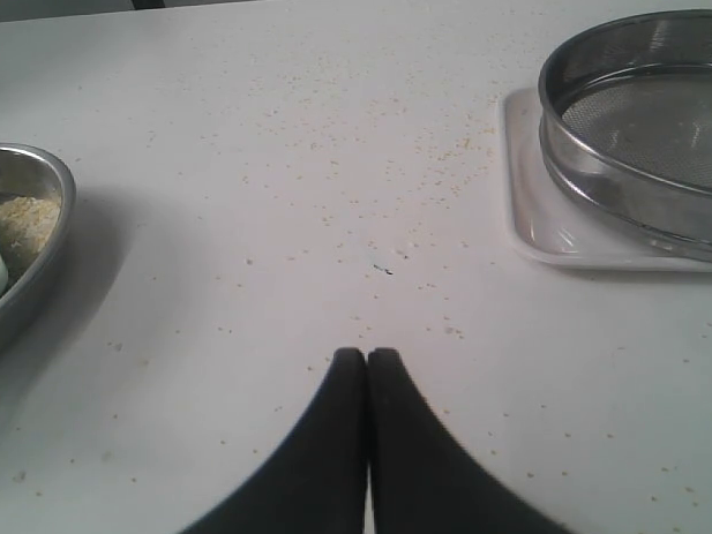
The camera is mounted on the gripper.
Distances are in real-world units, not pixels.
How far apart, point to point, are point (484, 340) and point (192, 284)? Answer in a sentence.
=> The straight-line distance between point (484, 340) and point (192, 284) is 17.1 centimetres.
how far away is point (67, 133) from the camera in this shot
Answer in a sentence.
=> The distance from the camera to point (67, 133) is 48.9 centimetres.
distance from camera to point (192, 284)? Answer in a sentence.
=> The picture puts point (192, 284) at a depth of 33.8 centimetres.
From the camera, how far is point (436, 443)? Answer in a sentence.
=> The camera sees point (436, 443) at a depth of 8.2 centimetres.
